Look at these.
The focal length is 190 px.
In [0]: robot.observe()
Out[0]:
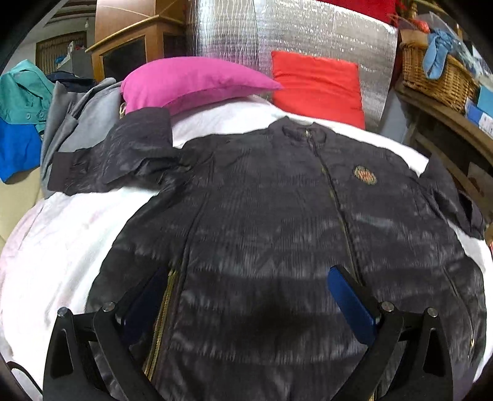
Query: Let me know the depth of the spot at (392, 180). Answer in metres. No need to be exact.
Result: I'd estimate 0.26 m.
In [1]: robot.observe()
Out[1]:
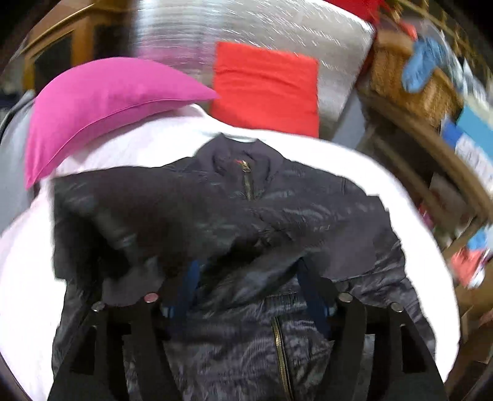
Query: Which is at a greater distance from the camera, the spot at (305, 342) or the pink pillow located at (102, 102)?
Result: That would be the pink pillow located at (102, 102).
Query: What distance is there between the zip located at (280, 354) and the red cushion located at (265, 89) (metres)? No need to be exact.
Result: Approximately 0.67 m.
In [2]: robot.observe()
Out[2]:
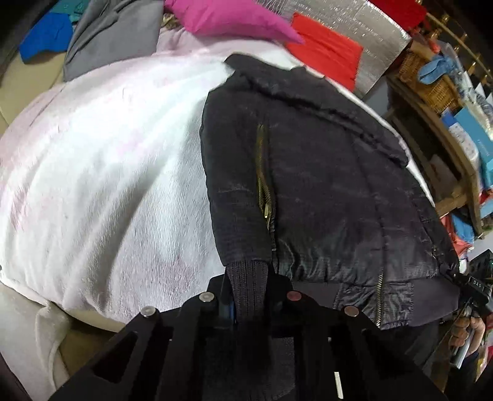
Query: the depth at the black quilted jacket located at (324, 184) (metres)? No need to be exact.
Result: Approximately 0.20 m.
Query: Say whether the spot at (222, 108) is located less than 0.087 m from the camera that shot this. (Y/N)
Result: N
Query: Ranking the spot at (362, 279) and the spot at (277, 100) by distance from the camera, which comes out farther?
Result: Farther: the spot at (277, 100)
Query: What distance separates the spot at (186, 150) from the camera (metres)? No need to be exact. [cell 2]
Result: Estimated at 0.19 m.
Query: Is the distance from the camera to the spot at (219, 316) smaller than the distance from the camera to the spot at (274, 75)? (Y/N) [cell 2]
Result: Y
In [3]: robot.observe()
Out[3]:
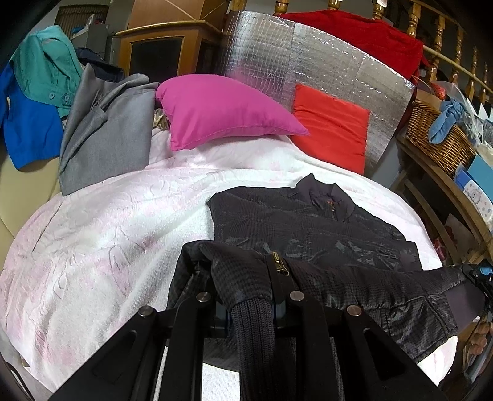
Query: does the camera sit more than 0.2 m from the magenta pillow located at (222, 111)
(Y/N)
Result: Y
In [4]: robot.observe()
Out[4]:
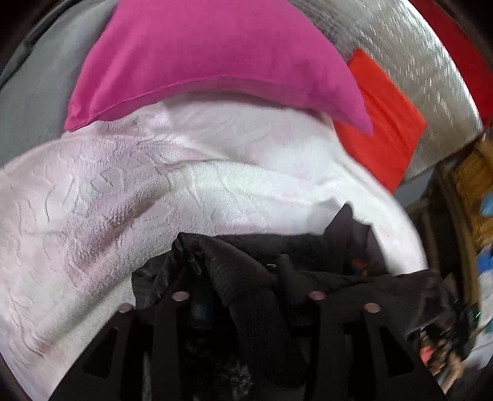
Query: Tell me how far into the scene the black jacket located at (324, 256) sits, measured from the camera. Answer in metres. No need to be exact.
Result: The depth is 0.20 m.
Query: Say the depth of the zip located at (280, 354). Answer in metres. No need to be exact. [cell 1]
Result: About 0.13 m.
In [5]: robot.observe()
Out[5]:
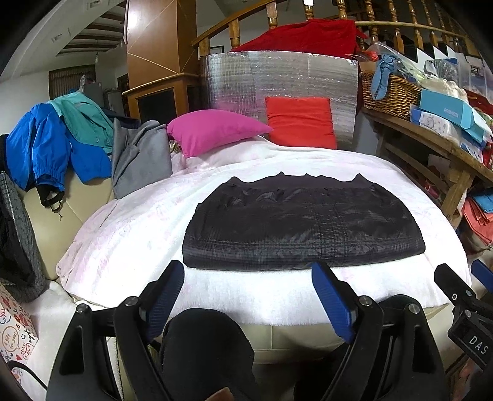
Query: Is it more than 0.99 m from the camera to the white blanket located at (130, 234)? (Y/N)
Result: N
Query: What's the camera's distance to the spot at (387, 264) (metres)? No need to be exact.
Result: 0.29 m or so.
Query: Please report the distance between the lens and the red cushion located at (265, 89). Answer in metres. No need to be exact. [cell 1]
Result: Looks like 0.53 m.
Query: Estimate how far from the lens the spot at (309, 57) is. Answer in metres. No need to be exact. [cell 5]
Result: Roughly 0.82 m.
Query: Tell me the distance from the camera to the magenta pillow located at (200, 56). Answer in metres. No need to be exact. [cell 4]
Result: 0.10 m or so.
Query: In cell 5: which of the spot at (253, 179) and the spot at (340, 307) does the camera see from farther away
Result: The spot at (253, 179), by depth.
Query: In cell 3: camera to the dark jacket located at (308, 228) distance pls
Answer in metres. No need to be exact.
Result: Looks like 0.30 m.
